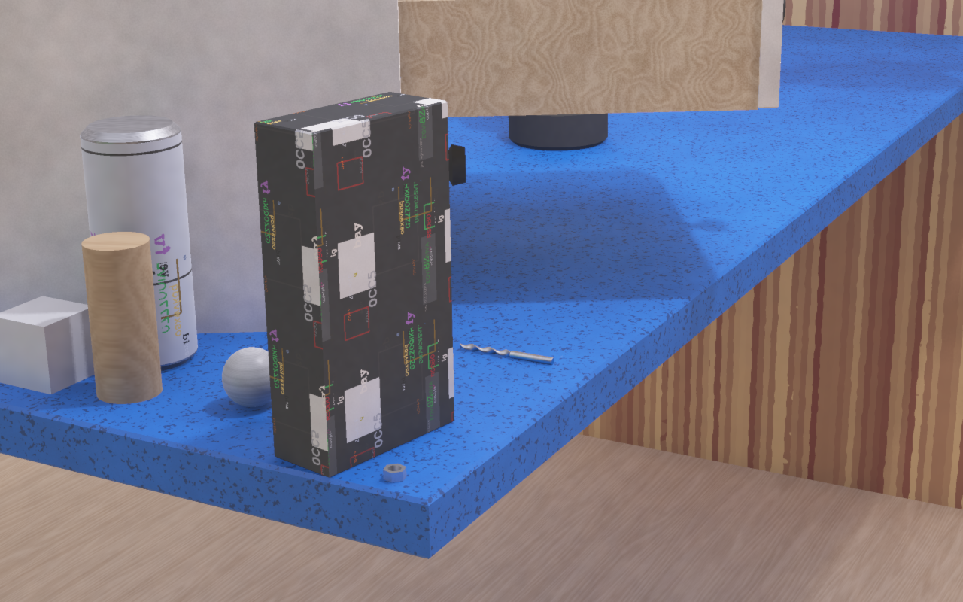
Question: Estimate the distance that separates the nut at <394, 472> and the box at <356, 277>.
Options: 3.6 inches | 1.7 inches | 7.8 inches
Answer: 3.6 inches

Question: Looking at this photo, what's the depth of the point at <160, 255>?
Options: 23.4 inches | 11.3 inches | 16.2 inches | 33.7 inches
Answer: 33.7 inches

Question: Give the 3D distance separating the cube at <45, 345> and the point at <631, 444>.
Options: 59.2 inches | 28.4 inches
Answer: 59.2 inches

Question: camera to the box at <356, 277> distance pls
Options: 62.2 inches | 28.7 inches
Answer: 28.7 inches

Question: What is the true 3D distance from the ball at <247, 377> to the point at <107, 254>?
Options: 3.7 inches | 1.9 inches | 0.9 inches | 7.4 inches
Answer: 3.7 inches

Question: How far back from the lens is the ball at <247, 377>?
Options: 55.7 inches | 18.3 inches | 31.9 inches
Answer: 31.9 inches

Question: Range to the cube at <45, 345>?
Options: 33.1 inches | 21.3 inches
Answer: 33.1 inches

